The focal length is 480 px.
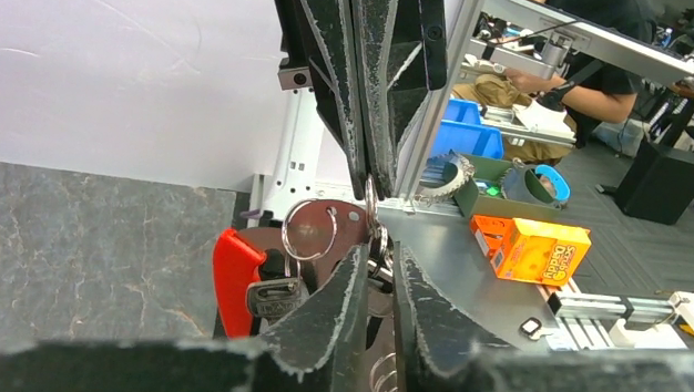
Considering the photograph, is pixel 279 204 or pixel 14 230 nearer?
pixel 279 204

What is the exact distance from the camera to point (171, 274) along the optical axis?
2.212 feet

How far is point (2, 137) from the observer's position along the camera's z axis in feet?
2.685

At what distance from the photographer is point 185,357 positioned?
0.034 m

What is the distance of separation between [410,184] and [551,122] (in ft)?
2.333

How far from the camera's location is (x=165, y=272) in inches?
26.57

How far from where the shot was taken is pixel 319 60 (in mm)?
203

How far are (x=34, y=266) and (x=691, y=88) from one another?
3.271m

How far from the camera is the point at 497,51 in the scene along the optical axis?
894mm

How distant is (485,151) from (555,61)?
26.5cm

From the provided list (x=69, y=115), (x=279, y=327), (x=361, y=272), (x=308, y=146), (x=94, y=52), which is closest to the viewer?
(x=279, y=327)

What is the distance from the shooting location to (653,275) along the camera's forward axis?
91.81 inches

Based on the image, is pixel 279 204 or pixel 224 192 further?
pixel 224 192

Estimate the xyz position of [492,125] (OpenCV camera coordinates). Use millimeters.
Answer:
(421, -203, 1349)

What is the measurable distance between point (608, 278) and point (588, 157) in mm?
1566

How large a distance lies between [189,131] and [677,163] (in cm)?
290.3

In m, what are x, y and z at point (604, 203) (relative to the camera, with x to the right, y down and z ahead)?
(1.644, 0.046, 2.921)

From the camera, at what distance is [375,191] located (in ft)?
0.525

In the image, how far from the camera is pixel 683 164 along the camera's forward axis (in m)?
2.689

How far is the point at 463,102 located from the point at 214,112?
0.623 m

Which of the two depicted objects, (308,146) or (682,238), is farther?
(682,238)

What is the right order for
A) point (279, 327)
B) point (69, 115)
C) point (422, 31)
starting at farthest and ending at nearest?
point (69, 115), point (422, 31), point (279, 327)

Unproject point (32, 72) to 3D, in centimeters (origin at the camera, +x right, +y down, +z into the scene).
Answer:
(-47.8, -18.9, 76.6)
